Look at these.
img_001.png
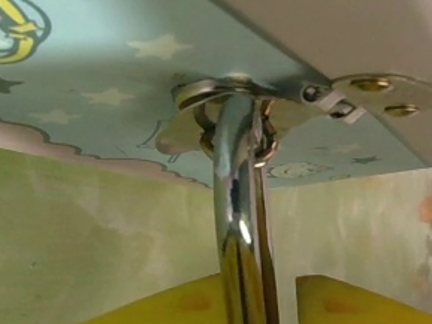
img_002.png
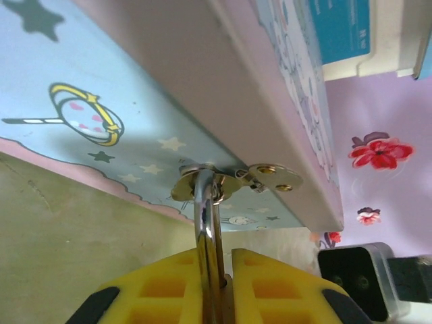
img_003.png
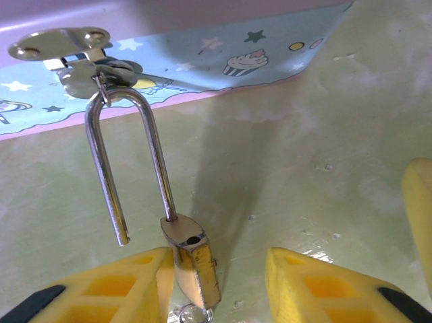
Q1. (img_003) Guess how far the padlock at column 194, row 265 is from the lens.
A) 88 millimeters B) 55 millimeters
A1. A)

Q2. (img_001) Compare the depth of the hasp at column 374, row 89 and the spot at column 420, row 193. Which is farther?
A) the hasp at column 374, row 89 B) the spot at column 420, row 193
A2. B)

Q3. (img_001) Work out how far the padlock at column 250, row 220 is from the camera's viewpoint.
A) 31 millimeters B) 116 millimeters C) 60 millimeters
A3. C)

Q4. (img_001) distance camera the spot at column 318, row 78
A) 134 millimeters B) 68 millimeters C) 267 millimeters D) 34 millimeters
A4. B)

